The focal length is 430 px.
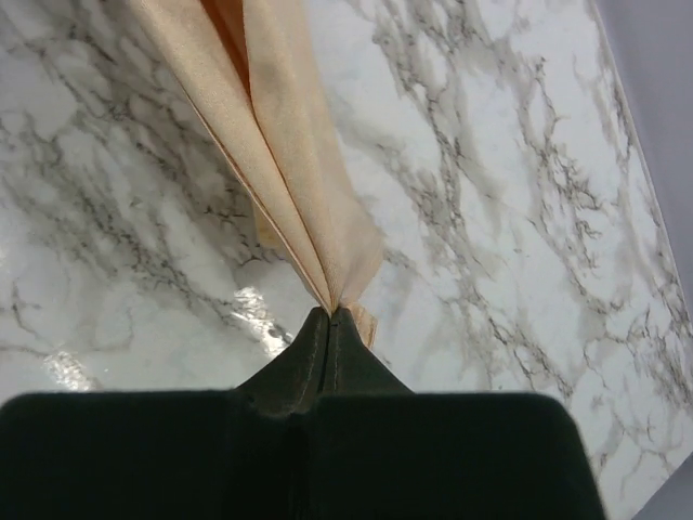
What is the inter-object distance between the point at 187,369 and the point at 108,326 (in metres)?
0.054

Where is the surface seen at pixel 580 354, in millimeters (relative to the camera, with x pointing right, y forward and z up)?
(220, 401, -88)

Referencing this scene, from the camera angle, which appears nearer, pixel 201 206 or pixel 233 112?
pixel 233 112

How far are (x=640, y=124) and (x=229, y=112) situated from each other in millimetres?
441

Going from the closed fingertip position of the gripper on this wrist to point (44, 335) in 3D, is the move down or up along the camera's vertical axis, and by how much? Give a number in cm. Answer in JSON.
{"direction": "down", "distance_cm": 2.2}

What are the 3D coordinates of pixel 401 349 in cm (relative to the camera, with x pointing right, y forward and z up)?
(4.0, 32.8, -6.7)

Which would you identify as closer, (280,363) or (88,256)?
(280,363)

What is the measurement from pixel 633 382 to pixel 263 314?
0.388 meters

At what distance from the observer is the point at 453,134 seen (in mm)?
338

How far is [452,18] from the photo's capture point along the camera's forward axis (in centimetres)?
33.4

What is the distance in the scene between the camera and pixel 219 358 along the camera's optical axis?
278mm

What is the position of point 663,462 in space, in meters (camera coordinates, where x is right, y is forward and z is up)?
(0.338, 0.453, -0.215)

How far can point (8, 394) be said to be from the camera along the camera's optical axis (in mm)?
236

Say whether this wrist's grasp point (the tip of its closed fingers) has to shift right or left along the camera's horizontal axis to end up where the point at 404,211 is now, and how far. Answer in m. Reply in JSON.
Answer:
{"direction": "right", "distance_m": 0.048}

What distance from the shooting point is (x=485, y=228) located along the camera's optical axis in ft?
1.158

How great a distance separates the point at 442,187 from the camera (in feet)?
1.102

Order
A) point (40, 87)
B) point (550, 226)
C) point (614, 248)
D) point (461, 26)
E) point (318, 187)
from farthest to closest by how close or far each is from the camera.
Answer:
point (614, 248), point (550, 226), point (461, 26), point (40, 87), point (318, 187)

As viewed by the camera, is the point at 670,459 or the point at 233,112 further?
the point at 670,459

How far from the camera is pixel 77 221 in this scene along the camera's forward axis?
0.245 metres

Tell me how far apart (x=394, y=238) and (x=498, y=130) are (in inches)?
5.26

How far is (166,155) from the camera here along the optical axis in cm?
26.1

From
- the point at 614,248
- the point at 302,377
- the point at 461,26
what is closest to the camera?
the point at 302,377

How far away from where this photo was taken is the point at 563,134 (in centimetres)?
38.2

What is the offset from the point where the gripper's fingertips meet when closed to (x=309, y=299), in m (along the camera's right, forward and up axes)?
(-0.022, 0.150, -0.007)

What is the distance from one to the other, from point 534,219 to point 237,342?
270 millimetres

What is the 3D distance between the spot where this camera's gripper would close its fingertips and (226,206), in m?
0.157

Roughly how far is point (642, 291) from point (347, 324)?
429 mm
